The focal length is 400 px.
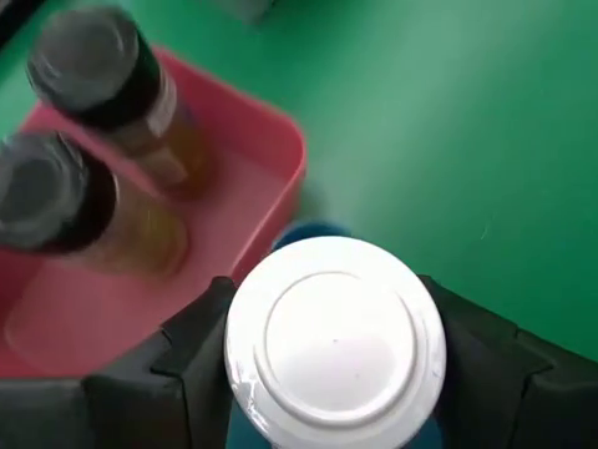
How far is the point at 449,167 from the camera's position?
24.0 centimetres

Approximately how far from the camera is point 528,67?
0.819 feet

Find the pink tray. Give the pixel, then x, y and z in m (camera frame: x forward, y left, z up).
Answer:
(256, 162), at (0.240, 0.026, 0.037)

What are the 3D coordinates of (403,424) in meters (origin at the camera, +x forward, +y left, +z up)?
(0.078, -0.020, -0.039)

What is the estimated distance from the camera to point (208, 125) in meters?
0.228

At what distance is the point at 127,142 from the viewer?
16.5cm

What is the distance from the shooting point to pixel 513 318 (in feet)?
0.722

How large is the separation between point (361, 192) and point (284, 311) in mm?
167

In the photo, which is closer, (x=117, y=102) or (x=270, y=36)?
(x=117, y=102)

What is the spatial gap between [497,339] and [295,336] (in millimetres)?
37

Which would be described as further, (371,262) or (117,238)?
(117,238)

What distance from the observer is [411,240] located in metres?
0.233

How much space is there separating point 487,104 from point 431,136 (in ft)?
0.130

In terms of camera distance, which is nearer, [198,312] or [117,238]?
[198,312]

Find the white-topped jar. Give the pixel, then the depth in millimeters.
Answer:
(334, 339), 82 millimeters

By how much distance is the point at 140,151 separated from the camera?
17.3 centimetres

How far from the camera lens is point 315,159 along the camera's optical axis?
0.813ft

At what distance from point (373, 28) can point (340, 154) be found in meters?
0.089

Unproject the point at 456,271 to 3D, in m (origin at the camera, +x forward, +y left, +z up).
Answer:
(0.227, -0.088, -0.026)
